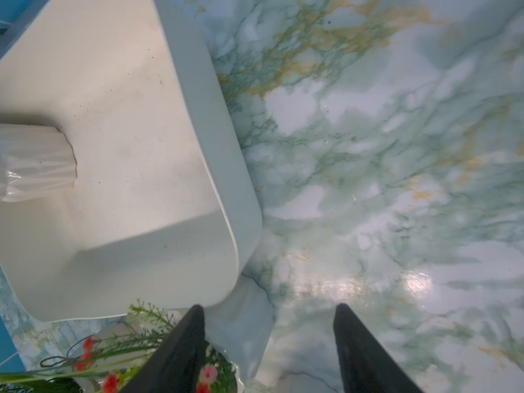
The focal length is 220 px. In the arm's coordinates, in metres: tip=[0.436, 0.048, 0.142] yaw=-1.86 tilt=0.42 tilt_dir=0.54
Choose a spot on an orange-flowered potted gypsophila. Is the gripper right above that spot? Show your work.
Orange-flowered potted gypsophila: at (99, 367)
Going straight down, the gripper lands at: (304, 223)
Gap right in the picture ≈ -0.123 m
Gap up in the picture ≈ -0.075 m
Picture right, in the arm's axes = (cos(yaw), sin(yaw)) = (cos(-1.86), sin(-1.86)) = (-0.285, -0.958)
Picture up, in the arm's axes = (-sin(yaw), cos(yaw)) = (0.958, -0.285)
Move = gap right · picture right + gap up · picture up = -0.123 · (-0.285, -0.958) + (-0.075) · (0.958, -0.285) = (-0.037, 0.139) m
Goal = tip + move = (0.436, 0.048) + (-0.037, 0.139) = (0.399, 0.187) m
Distance to move = √((-0.037)² + 0.139²) = 0.144 m
Lined up (within 0.02 m)? 0.144 ≥ 0.02, so no
